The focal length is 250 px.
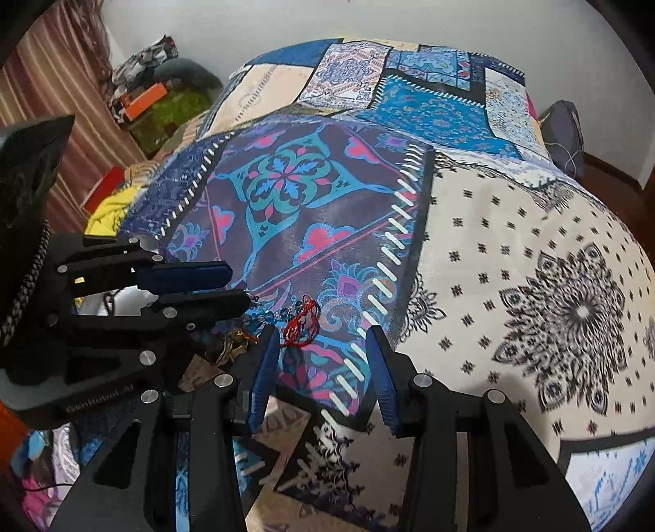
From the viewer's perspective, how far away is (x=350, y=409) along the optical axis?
115 mm

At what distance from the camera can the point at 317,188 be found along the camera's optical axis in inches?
6.81

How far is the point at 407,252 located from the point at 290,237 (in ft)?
0.251

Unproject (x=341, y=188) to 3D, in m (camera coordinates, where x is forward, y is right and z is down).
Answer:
(0.169, 0.015, -0.057)

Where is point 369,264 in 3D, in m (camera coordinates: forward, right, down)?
(0.149, 0.030, -0.004)

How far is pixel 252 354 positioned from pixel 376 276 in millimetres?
86

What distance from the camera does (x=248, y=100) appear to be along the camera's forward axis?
46.1 cm

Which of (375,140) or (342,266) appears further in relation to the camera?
(375,140)

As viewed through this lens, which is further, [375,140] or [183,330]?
[375,140]

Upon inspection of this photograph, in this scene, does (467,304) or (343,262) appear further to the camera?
(343,262)

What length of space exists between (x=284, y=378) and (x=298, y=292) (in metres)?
0.053

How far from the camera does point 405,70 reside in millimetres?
391

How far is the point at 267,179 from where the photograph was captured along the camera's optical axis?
0.621 feet

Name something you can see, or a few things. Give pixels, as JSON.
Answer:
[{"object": "red thread bracelet", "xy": [303, 323]}]

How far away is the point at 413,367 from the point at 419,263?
74 millimetres

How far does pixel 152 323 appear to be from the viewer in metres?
0.089

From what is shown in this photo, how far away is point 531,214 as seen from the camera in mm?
127

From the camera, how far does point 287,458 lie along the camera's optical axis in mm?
102
